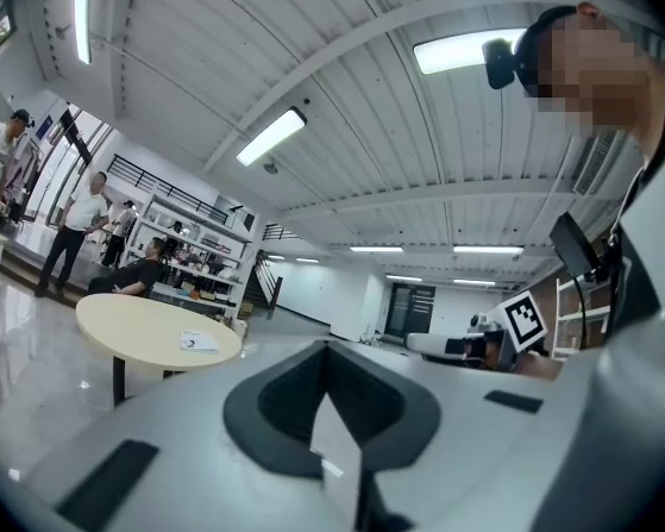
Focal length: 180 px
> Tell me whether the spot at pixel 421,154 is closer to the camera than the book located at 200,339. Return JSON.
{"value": false}
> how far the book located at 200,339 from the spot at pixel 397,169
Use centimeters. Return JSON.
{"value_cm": 252.4}
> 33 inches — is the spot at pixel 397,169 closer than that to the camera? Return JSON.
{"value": false}
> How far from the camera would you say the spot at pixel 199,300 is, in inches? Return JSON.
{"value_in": 93.4}
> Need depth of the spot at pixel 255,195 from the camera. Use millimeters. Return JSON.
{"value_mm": 3435}
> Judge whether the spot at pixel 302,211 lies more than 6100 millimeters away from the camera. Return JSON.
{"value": false}
